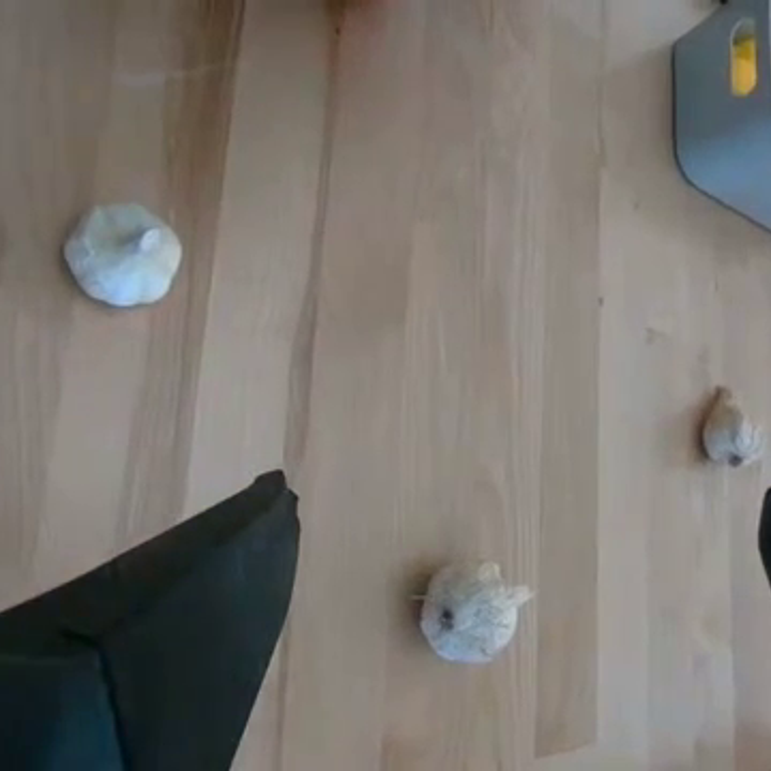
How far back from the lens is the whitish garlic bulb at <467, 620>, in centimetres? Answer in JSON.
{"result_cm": 29.3}
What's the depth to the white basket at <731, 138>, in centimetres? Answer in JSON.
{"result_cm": 47.3}
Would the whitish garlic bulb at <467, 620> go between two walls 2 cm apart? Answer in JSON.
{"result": false}
